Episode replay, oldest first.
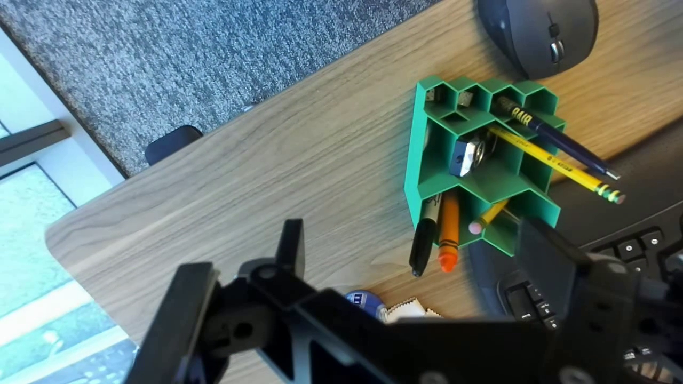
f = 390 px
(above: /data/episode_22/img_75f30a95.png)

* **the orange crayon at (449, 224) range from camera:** 31 cm
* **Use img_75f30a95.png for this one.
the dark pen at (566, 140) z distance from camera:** 26 cm
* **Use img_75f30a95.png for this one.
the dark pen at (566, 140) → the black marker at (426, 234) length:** 12 cm
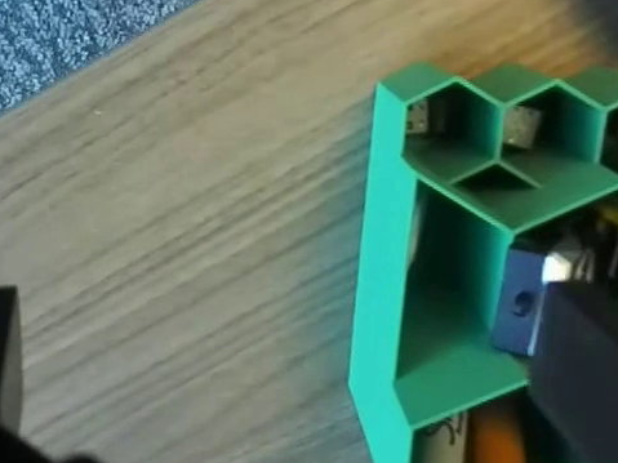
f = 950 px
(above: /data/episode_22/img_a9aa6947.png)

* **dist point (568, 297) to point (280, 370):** 18 cm
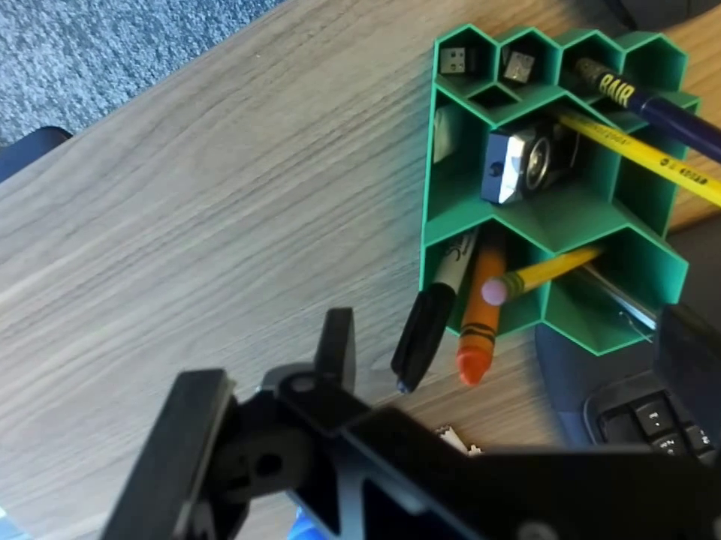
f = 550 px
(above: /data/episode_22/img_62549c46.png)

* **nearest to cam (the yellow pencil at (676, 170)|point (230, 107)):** the yellow pencil at (676, 170)
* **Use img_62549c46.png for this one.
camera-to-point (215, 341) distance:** 36 cm
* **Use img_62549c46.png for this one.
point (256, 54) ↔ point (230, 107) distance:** 3 cm
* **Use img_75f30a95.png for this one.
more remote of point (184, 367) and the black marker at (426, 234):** the black marker at (426, 234)
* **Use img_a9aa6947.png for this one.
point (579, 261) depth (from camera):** 26 cm
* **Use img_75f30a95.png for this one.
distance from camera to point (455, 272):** 42 cm
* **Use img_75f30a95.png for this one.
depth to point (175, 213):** 42 cm
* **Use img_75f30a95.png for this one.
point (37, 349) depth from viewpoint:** 144 cm
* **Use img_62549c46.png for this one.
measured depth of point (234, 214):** 32 cm
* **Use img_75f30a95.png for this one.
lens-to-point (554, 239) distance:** 14 cm
